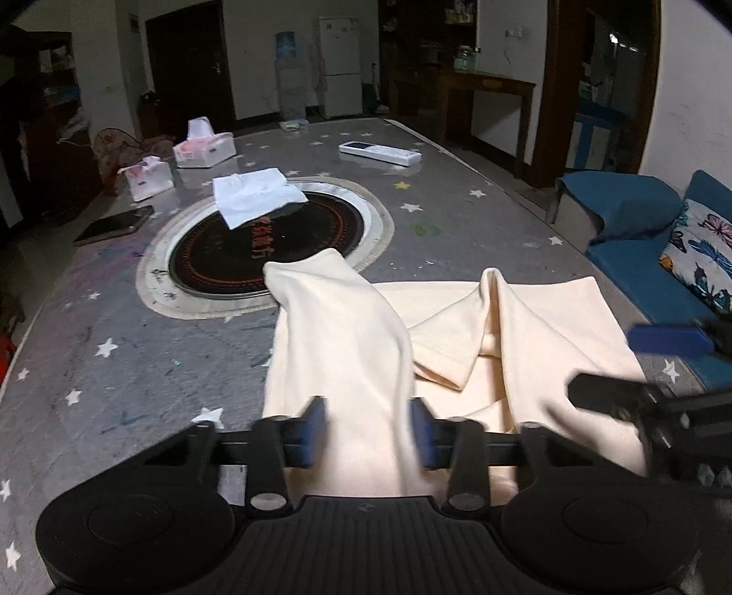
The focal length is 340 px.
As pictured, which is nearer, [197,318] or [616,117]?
[197,318]

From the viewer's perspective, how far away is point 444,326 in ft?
0.720

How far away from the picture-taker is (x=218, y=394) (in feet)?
0.705

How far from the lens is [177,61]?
2.817m

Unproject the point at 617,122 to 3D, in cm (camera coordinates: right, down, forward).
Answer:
(227.1, -181.5, 205.6)

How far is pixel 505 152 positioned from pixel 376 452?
274.4 centimetres

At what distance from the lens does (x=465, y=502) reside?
0.196 feet

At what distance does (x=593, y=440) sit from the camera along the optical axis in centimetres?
16.7

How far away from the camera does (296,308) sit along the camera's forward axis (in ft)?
0.801

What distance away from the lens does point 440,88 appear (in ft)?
5.237

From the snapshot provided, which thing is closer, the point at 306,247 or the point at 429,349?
the point at 429,349

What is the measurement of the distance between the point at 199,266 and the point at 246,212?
0.117m

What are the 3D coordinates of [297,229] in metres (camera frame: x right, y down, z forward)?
(-0.082, -0.107, 0.378)

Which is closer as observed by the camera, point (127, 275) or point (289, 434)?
point (289, 434)

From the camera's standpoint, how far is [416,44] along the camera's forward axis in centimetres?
307.6

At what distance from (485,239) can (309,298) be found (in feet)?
0.682

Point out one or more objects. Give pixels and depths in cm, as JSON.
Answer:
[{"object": "round black hotplate", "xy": [320, 229], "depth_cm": 37.4}, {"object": "blue sofa", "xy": [641, 229], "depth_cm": 90.9}, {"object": "grey star-patterned table", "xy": [137, 366], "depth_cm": 23.2}, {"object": "white remote", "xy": [380, 154], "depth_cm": 52.4}, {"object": "white cloth", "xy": [256, 199], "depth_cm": 43.3}, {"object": "cream garment", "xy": [526, 330], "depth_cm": 19.9}]

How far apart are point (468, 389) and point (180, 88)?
189.87 inches
